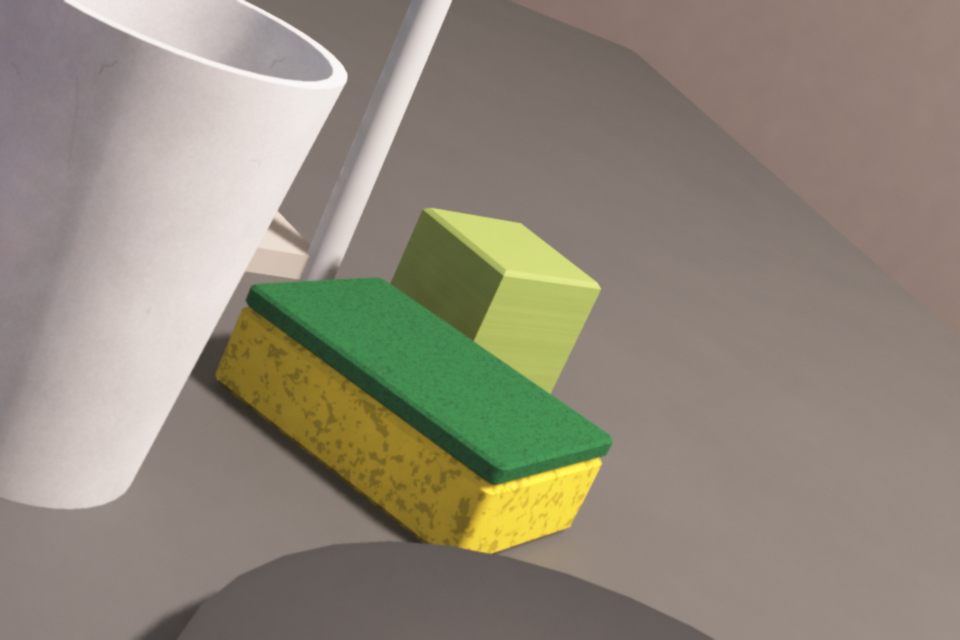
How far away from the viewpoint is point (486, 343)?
1.572ft

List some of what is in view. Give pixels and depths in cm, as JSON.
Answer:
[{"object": "sponge", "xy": [411, 412], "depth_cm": 38.6}]

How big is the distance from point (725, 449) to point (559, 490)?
0.492 feet

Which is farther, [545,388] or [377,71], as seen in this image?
[377,71]

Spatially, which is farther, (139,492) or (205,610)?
(139,492)

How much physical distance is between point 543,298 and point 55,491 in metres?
0.19

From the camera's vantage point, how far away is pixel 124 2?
0.35 m

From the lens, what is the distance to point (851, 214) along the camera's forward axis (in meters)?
3.18

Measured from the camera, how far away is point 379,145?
503 mm

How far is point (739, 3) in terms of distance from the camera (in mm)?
3472

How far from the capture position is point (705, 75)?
352.5 centimetres

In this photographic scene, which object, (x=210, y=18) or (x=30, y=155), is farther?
(x=210, y=18)

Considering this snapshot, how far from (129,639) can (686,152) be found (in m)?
0.78

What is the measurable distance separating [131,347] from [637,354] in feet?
1.02

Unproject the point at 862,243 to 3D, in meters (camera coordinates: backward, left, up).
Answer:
(-3.154, -0.770, 0.154)

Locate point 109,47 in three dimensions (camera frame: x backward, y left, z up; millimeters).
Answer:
(-286, 68, 50)

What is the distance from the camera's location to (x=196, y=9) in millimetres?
351

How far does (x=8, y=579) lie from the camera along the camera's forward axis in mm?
304
